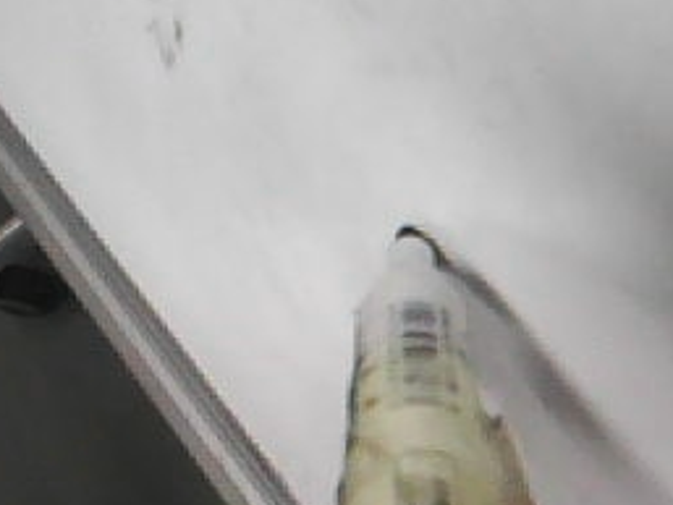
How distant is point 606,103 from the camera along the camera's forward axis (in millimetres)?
144

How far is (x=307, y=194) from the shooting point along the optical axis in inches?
8.16

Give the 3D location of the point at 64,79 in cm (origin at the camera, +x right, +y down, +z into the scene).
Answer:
(-5.5, -3.5, 27.1)

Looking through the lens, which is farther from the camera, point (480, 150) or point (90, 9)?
point (90, 9)

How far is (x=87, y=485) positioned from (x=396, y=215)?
1095mm

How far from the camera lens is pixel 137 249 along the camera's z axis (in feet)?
0.90

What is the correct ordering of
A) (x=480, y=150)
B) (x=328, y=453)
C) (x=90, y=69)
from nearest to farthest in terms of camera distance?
(x=480, y=150)
(x=328, y=453)
(x=90, y=69)

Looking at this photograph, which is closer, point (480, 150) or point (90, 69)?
point (480, 150)

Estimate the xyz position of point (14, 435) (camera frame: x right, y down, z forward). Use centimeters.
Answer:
(-31.3, 18.0, 127.2)

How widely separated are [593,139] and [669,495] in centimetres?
4.7

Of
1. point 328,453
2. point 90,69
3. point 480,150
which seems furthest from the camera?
point 90,69

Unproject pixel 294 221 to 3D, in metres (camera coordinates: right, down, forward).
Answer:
(-0.007, -0.005, 0.214)

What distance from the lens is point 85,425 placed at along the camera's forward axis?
125.2 centimetres

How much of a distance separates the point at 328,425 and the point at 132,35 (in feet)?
0.26

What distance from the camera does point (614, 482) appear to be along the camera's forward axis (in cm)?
16.9

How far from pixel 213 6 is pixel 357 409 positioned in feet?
0.31

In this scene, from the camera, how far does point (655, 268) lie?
5.80 inches

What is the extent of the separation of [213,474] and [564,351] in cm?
12.4

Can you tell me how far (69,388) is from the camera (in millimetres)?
1270

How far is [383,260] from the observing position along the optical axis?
7.69 inches

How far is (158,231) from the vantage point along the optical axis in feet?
0.86

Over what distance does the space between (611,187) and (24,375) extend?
1.20 meters
